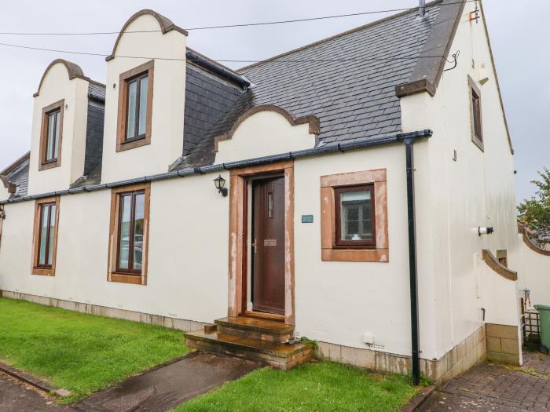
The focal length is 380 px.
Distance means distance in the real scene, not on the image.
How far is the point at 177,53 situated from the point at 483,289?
27.7ft

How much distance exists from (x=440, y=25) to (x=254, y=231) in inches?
199

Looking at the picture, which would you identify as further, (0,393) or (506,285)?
(506,285)

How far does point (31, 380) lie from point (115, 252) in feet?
14.7

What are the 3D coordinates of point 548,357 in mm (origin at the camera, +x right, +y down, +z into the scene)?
(5309, 2940, 7352)

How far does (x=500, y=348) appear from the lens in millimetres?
6781

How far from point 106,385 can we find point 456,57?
755cm

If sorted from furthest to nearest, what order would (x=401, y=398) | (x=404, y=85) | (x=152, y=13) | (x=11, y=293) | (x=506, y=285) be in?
(x=11, y=293) > (x=152, y=13) > (x=506, y=285) > (x=404, y=85) > (x=401, y=398)

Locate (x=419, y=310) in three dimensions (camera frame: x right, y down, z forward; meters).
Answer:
(1.93, 1.39, 5.05)

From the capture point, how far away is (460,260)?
602 centimetres

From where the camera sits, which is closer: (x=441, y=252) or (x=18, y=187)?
(x=441, y=252)

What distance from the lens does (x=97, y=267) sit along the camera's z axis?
381 inches

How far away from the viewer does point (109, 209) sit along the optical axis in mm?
9625

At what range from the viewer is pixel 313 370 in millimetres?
5297

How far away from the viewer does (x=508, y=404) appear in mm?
4652

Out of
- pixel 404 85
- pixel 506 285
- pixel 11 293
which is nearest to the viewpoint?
pixel 404 85

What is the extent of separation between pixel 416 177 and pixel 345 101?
8.47ft

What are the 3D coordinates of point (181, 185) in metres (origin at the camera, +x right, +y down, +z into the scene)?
(-1.99, -0.44, 8.11)

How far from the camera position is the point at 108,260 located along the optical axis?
9.44 metres

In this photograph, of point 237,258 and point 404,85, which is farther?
point 237,258

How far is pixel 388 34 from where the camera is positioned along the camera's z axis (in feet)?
28.7

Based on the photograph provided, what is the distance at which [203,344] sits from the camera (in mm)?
6363

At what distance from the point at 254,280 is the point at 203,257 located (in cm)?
117
